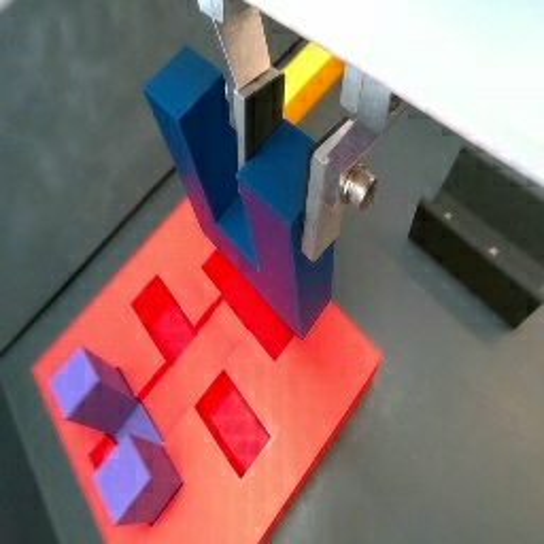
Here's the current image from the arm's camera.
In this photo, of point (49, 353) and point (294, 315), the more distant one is point (49, 353).
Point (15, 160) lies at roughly 37 cm from the camera.
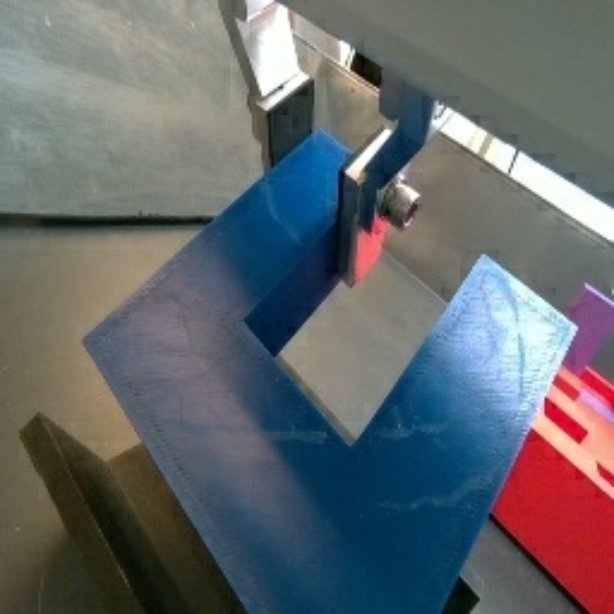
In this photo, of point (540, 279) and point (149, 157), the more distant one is point (540, 279).
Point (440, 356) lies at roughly 10 cm from the camera.
